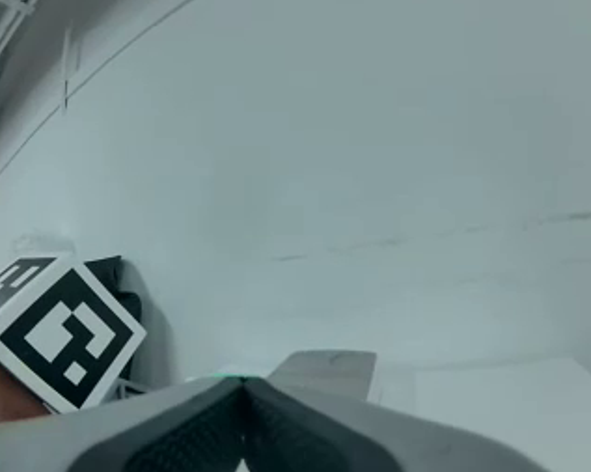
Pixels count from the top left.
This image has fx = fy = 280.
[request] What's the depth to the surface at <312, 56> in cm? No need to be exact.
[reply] 74 centimeters
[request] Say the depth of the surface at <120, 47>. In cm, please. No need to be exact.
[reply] 104 centimeters
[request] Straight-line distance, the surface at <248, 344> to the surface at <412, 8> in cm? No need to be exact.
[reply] 106 centimeters
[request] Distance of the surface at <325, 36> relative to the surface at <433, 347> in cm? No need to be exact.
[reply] 87 centimeters
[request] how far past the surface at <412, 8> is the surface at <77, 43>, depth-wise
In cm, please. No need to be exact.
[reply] 58 centimeters
